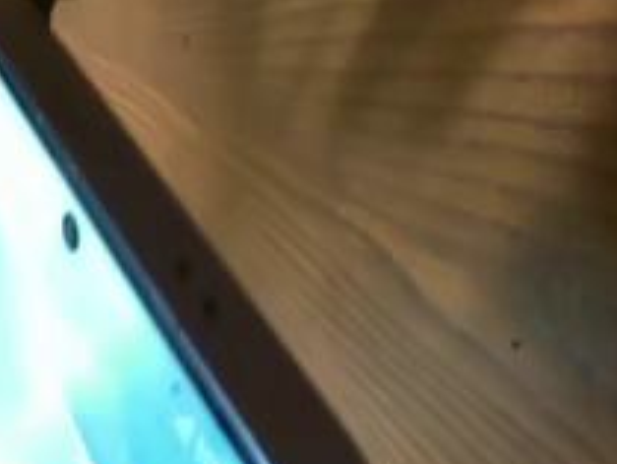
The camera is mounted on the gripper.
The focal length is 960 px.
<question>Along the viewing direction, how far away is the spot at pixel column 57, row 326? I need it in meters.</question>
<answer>Roughly 0.090 meters from the viewpoint.</answer>
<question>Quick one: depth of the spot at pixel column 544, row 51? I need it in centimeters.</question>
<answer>The depth is 15.9 centimeters.</answer>
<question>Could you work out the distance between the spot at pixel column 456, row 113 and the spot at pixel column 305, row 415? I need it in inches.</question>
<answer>Close to 4.8 inches.</answer>
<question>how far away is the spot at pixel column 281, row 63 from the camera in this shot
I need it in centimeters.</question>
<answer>25.9 centimeters.</answer>
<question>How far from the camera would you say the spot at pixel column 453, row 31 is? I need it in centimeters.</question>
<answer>It's roughly 18.2 centimeters from the lens.</answer>
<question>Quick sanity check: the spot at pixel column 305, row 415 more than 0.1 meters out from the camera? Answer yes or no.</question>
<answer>no</answer>
